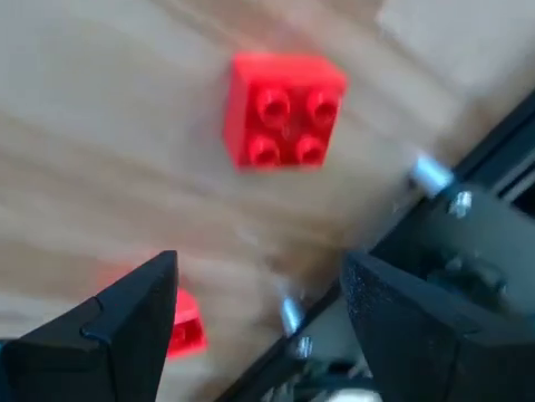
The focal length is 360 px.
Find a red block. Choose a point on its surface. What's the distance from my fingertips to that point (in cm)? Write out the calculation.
Where the fingertips would meet: at (264, 264), depth ≈ 10.9 cm
Red block: at (283, 109), depth ≈ 11.4 cm
Forward = object depth - fingertip depth = 11.4 - 10.9 = 0.5 cm
Right of the fingertips ≈ 0.6 cm
Down from the fingertips ≈ -4.8 cm
Total distance = √(forward² + right² + down²) = √(0.5² + 0.6² + (-4.8)²) = 4.9 cm
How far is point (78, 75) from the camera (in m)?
0.112
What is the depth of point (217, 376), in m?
0.257
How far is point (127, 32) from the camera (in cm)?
10.8
